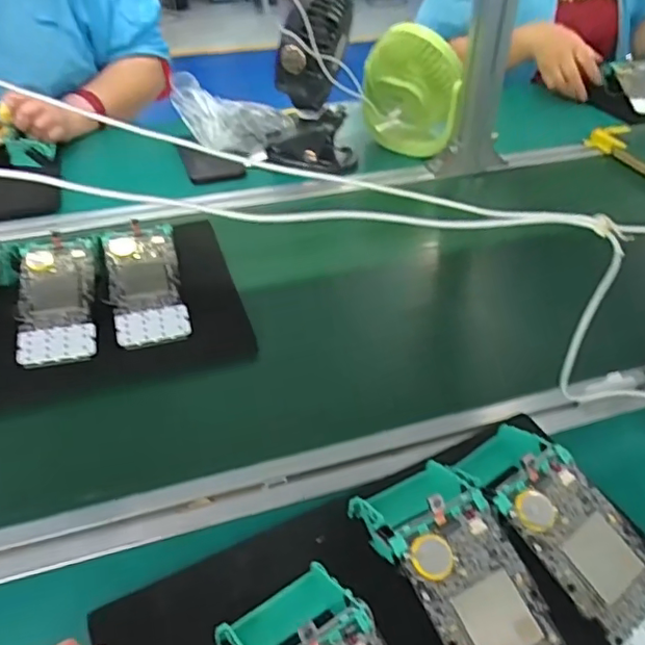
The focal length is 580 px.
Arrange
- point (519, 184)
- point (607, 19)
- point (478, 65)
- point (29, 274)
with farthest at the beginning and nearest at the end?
point (607, 19) → point (519, 184) → point (478, 65) → point (29, 274)

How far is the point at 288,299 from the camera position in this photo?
2.360 ft

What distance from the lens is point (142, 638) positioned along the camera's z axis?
0.33 metres

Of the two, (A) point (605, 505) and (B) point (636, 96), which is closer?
(A) point (605, 505)

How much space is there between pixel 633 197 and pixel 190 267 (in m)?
0.65

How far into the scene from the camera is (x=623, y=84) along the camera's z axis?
3.619 feet

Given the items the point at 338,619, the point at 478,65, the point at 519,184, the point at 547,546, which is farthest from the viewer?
the point at 519,184

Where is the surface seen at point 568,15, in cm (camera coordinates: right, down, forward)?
(52.2, -65.2, 123.5)

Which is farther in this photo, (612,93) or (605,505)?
(612,93)

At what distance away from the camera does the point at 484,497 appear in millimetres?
365

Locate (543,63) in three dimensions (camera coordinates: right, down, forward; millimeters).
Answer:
(426, -498, 1122)

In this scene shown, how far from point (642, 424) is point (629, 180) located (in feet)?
1.77

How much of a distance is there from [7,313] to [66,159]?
0.42 m

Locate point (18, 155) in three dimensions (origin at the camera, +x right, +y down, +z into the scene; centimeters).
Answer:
(-44.0, -24.1, 84.3)

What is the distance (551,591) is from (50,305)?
0.49 m

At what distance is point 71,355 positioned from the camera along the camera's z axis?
0.54 meters

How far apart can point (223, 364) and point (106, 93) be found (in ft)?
2.17

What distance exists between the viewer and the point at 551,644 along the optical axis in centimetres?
32.6

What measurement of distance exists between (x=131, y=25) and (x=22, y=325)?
2.244 feet

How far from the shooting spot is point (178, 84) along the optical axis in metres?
0.85

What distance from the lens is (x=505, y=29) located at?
0.74m

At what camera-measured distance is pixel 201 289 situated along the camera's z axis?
59.8 centimetres

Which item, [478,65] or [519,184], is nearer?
[478,65]
